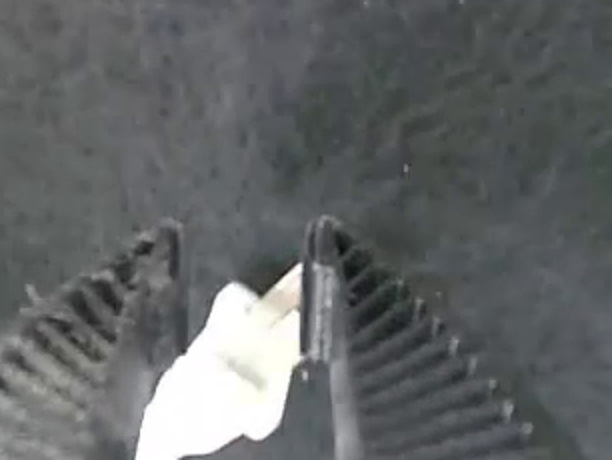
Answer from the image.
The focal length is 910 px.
Measured in 3D, the distance from the small white plastic plug at pixel (213,385) to the surface at (531,213) is 5.6 centimetres.
Measured in 3D, the distance from the surface at (439,193) to the surface at (511,301) is 2.2 centimetres.
Measured in 3D, the distance from the surface at (61,227) to the surface at (99,183) is 1.0 centimetres.
